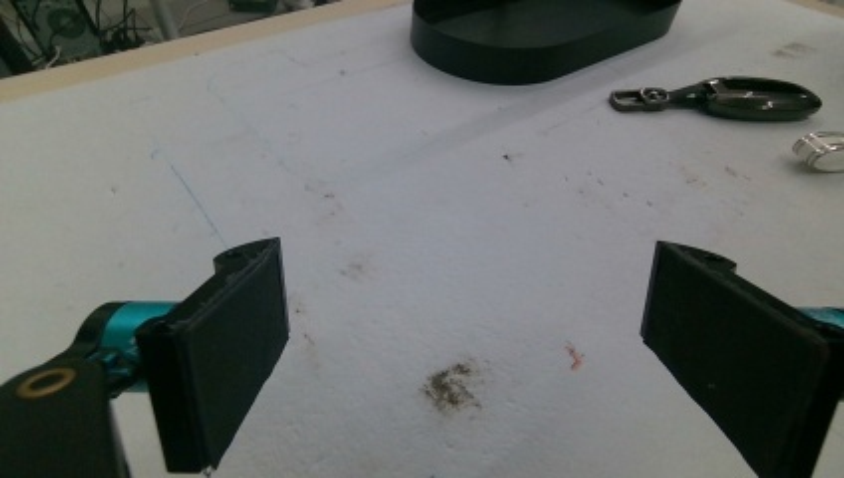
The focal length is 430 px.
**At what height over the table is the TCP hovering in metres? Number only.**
0.082

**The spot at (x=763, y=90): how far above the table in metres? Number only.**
0.019

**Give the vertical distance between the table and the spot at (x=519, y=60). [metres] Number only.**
0.022

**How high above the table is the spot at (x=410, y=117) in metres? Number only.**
0.000

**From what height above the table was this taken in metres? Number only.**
0.170

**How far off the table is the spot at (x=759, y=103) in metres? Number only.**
0.017

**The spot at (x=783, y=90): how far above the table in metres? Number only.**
0.019

